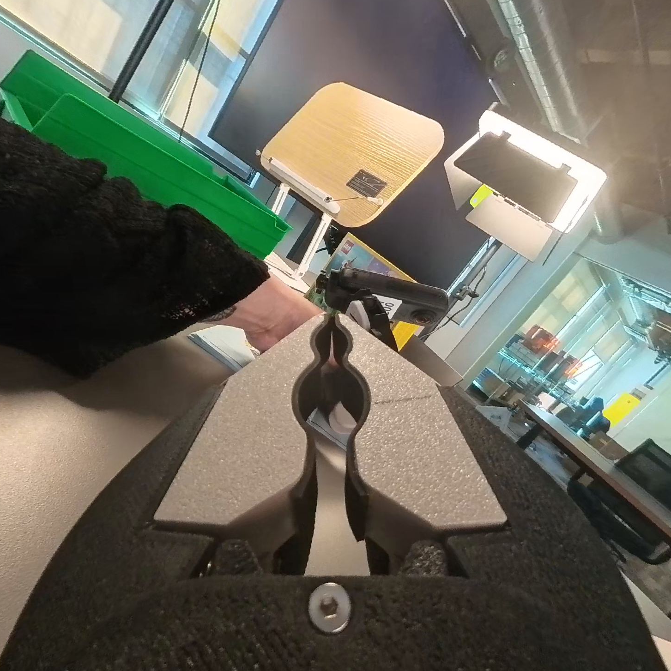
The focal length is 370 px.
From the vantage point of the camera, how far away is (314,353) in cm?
10.9

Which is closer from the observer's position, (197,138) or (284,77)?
(284,77)

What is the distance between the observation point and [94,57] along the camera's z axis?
2.244 meters

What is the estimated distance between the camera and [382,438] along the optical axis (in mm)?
80

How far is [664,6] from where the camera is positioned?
2.555 metres

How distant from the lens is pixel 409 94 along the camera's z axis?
1.699 m

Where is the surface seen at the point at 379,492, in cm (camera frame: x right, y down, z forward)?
(0.8, 3.0, 6.8)

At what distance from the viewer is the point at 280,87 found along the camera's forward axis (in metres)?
1.465

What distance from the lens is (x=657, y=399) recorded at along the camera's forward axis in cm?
493.9

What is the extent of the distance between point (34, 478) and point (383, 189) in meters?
0.618

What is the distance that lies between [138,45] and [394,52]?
1.128 meters

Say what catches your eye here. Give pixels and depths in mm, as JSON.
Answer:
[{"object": "black sleeve", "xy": [34, 218], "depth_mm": 192}]

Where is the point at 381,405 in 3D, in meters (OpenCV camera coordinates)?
(0.011, 0.017, 0.090)

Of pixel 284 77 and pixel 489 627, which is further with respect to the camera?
pixel 284 77

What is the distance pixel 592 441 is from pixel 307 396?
6.000 metres

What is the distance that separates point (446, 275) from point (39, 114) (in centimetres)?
227.3

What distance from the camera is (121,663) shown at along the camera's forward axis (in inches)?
1.71

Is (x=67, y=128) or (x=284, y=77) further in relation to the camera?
(x=284, y=77)
